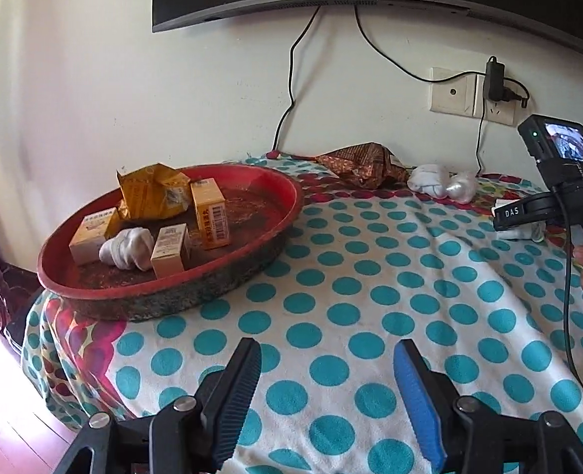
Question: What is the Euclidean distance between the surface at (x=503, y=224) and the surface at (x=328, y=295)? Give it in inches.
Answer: Approximately 7.5 in.

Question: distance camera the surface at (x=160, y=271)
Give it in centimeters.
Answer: Approximately 25.5 cm.

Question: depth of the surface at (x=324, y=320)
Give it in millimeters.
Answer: Approximately 214 mm.

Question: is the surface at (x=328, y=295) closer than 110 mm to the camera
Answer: Nope.

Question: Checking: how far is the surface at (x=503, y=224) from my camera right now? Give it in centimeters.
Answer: Approximately 25.1 cm.

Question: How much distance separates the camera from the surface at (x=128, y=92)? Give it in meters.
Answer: Approximately 0.626 m.

